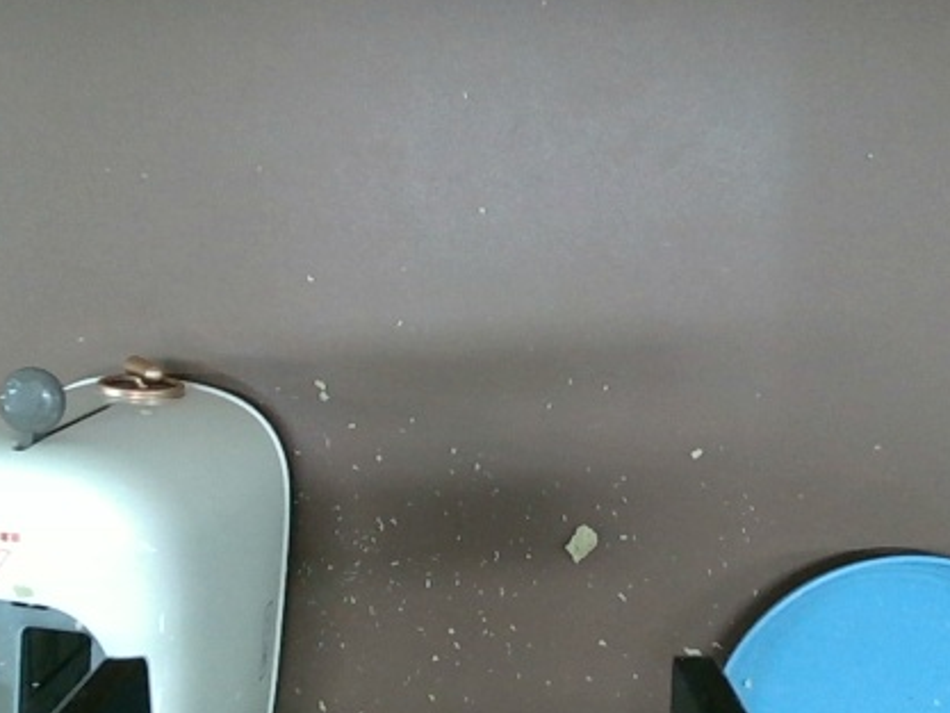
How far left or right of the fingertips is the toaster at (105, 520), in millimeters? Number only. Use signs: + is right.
-115
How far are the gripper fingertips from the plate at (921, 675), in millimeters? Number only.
399
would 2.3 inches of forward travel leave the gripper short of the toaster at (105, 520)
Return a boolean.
true
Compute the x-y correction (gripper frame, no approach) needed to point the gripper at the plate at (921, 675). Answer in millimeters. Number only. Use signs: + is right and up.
(246, -137)
